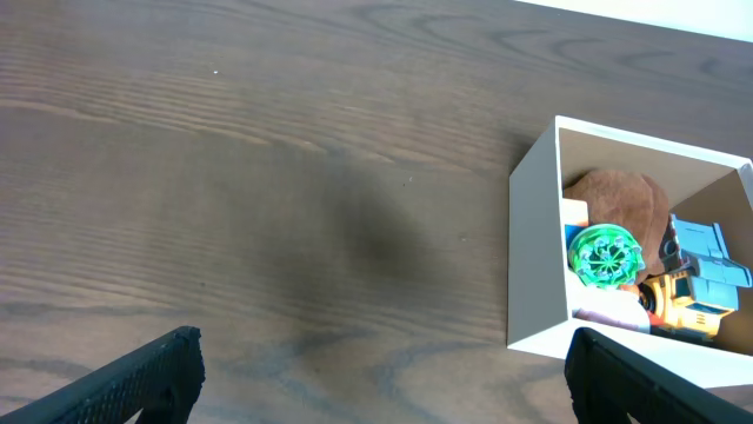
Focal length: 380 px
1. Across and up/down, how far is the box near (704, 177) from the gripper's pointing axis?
Right by 12.3 in; down by 2.3 in.
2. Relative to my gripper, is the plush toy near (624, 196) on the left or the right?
Right.
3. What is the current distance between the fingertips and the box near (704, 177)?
16.5 in.
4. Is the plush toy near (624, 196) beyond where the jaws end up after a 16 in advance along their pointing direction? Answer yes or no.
No.
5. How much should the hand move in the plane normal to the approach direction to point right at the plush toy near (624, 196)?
Right by 8.3 in; down by 2.3 in.
